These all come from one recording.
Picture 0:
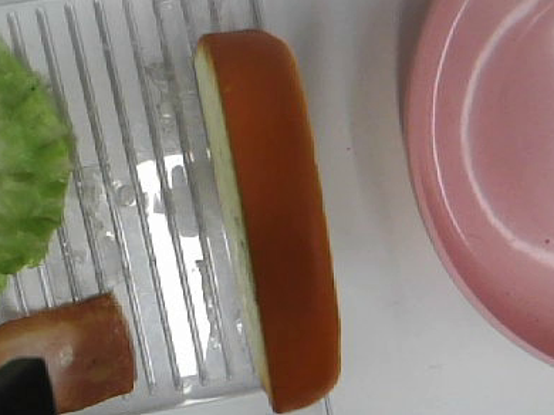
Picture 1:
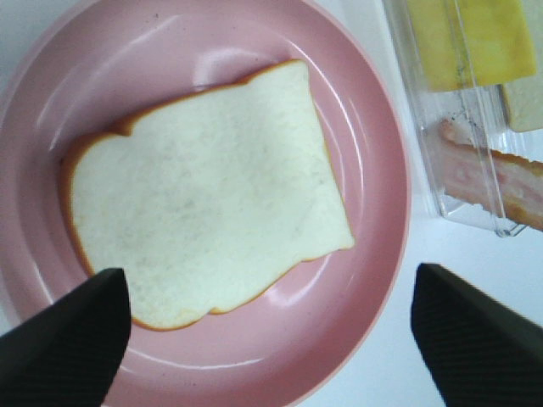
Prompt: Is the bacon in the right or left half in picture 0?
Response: left

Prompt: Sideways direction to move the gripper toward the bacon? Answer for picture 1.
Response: right

